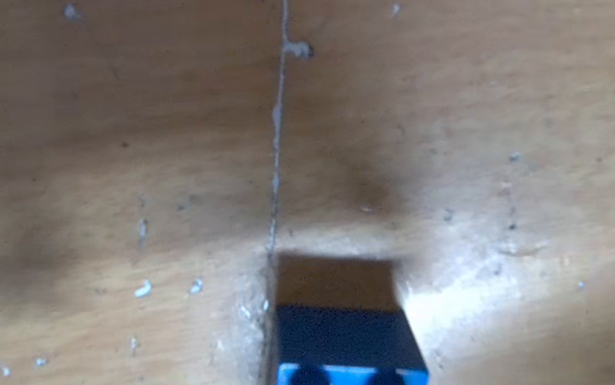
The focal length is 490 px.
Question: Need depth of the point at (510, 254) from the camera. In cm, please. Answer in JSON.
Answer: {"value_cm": 11.9}

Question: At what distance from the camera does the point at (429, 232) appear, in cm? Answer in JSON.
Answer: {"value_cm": 11.4}

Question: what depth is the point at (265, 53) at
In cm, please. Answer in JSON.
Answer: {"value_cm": 9.4}

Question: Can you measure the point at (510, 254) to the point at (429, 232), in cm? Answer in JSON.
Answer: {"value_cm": 2.0}

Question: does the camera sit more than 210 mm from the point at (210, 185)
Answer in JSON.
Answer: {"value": false}

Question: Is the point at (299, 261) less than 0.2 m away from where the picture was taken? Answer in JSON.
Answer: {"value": true}

